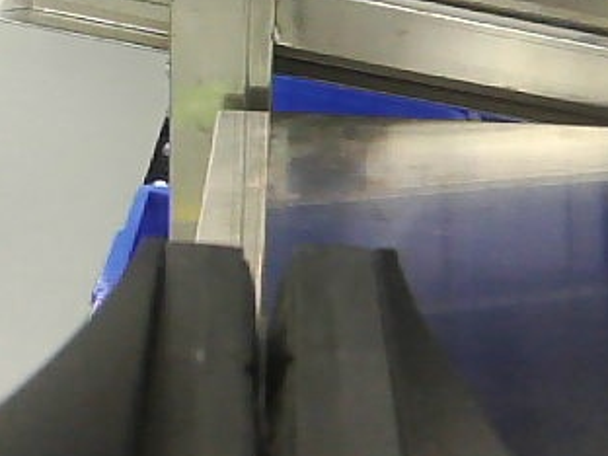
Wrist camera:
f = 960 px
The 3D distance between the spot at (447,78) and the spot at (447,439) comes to 0.519 metres.
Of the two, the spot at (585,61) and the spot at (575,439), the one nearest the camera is the spot at (575,439).
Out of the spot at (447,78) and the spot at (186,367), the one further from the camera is the spot at (447,78).
